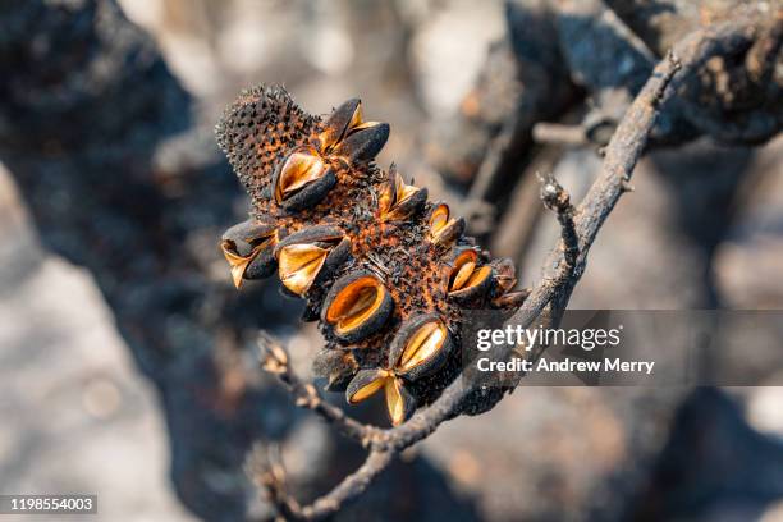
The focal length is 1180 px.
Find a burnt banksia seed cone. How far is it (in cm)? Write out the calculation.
Position in the image: (355, 248)
Endpoints: (242, 95), (452, 379)
Size in the image = sqrt((452 - 242)**2 + (379 - 95)**2) = 353 px
Actual size ~ 11.3 cm
Depth = focal length * actual size / size in the image = 1180 * 11.3 / 353 = 37.8 cm
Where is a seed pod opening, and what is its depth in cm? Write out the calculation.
Position in the image: (310, 256)
Endpoints: (280, 276), (343, 236)
Size in the image = sqrt((343 - 280)**2 + (276 - 236)**2) = 75 px
Actual size ~ 2.4 cm
Depth = focal length * actual size / size in the image = 1180 * 2.4 / 75 = 37.8 cm
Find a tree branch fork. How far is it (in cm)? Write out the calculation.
Position in the image: (539, 296)
Endpoints: (282, 514), (754, 23)
Size in the image = sqrt((754 - 282)**2 + (514 - 23)**2) = 681 px
Actual size ~ 23.0 cm
Depth = focal length * actual size / size in the image = 1180 * 23.0 / 681 = 39.9 cm
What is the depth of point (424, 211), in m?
0.390
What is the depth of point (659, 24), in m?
0.527
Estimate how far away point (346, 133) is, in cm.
39.2
